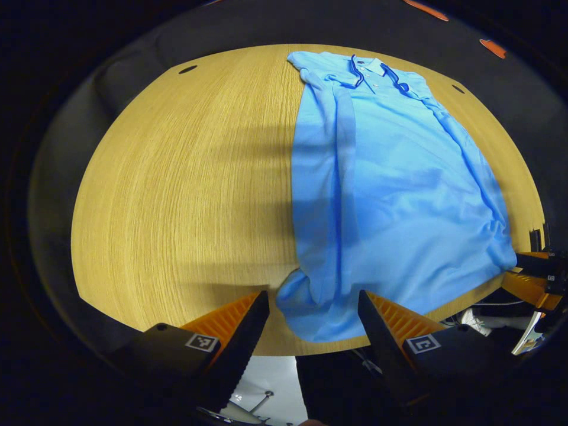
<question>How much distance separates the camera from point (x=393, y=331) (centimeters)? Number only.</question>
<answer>7.2</answer>
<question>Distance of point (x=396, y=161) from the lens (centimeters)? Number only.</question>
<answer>17.6</answer>
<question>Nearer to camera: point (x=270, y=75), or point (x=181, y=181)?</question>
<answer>point (x=181, y=181)</answer>
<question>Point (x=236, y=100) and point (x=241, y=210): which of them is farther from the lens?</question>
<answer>point (x=236, y=100)</answer>
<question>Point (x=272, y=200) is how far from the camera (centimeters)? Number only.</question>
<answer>17.4</answer>
